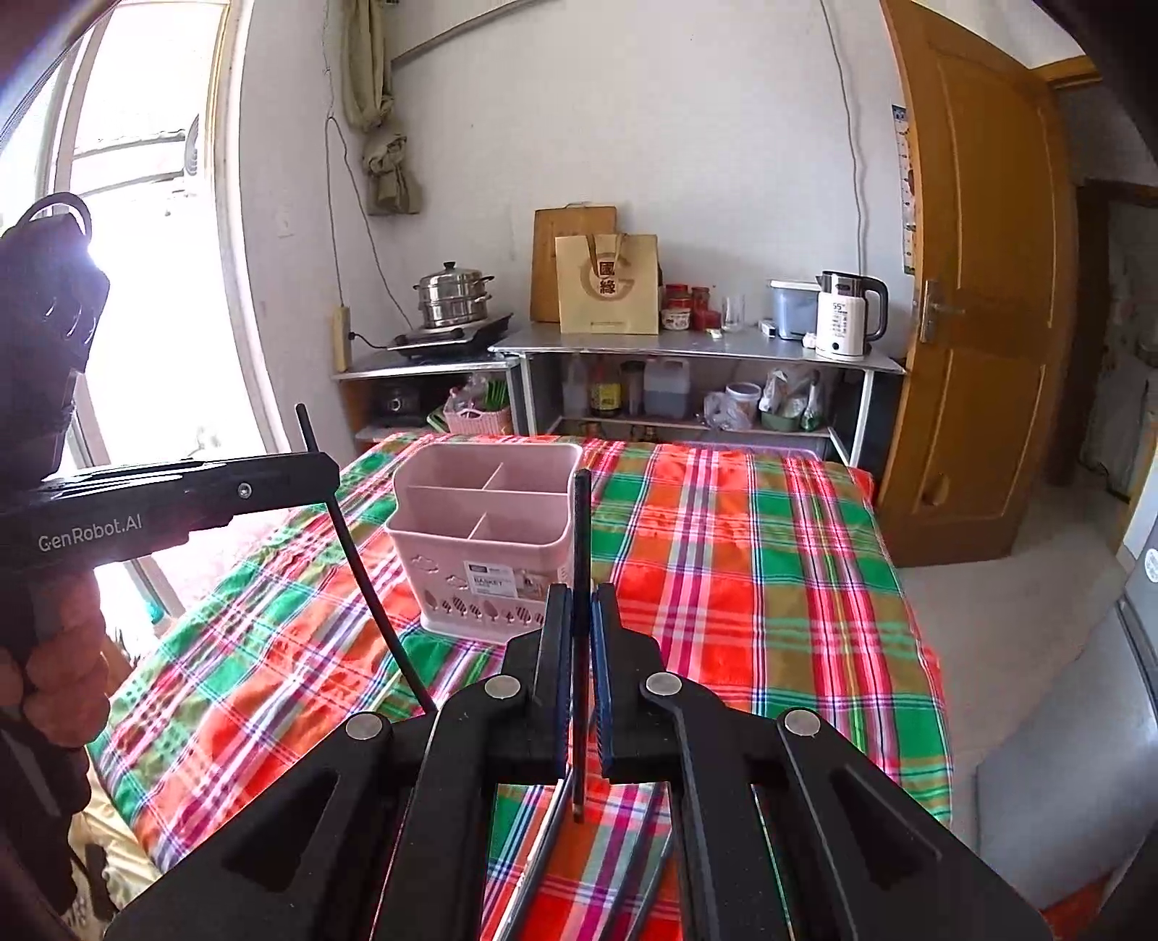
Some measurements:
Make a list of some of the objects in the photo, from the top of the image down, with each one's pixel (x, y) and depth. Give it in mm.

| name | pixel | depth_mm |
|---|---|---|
| wooden cutting board | [549, 224] | 1431 |
| beige paper bag | [608, 284] | 1268 |
| clear plastic container | [794, 305] | 1184 |
| drinking glass | [733, 310] | 1348 |
| white electric kettle | [841, 334] | 981 |
| black gas stove | [425, 344] | 1318 |
| clear plastic container | [632, 372] | 1539 |
| clear plastic container | [667, 380] | 1496 |
| clear plastic container | [575, 386] | 1588 |
| clear plastic container | [747, 395] | 1436 |
| pink plastic basket | [469, 421] | 1399 |
| pink plastic basket | [481, 533] | 341 |

